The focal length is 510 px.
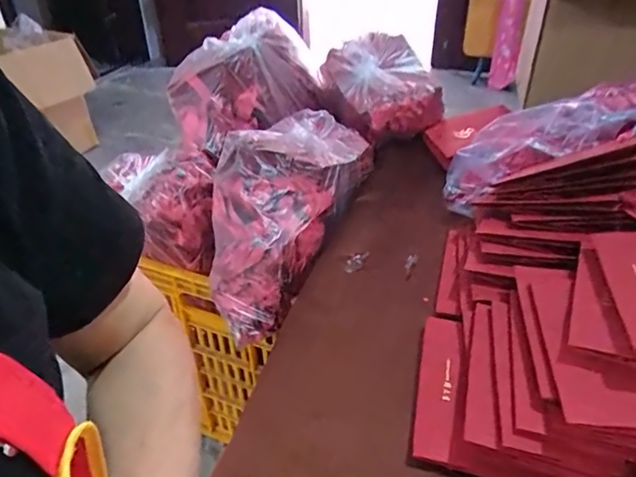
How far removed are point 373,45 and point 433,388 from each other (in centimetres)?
62.1

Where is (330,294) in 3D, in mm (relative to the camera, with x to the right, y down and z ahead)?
(14, 61, 556)

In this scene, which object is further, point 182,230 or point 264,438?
point 182,230

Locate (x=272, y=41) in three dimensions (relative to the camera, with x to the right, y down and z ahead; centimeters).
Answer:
(-7.2, -30.7, 78.8)

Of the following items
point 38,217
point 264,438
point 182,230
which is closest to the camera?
point 38,217

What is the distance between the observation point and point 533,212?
19.75 inches

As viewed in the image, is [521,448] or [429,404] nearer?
[521,448]

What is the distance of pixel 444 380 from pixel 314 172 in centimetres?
29.3

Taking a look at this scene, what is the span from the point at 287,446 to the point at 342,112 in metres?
0.553

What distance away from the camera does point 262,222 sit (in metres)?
0.607

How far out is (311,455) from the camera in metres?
0.382

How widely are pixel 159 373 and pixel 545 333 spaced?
10.71 inches

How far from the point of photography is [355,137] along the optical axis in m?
0.719

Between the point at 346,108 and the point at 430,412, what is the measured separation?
1.726 feet

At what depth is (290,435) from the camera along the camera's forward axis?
401 mm

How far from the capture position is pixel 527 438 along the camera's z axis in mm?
333

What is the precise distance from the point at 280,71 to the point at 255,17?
0.299 ft

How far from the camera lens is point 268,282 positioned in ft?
2.043

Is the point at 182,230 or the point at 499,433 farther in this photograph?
the point at 182,230

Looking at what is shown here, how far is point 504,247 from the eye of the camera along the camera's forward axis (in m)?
0.482

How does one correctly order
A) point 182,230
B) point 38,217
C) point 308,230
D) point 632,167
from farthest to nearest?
point 182,230, point 308,230, point 632,167, point 38,217

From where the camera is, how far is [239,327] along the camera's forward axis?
65.6cm

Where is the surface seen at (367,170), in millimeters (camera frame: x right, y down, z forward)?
(68, -93, 696)
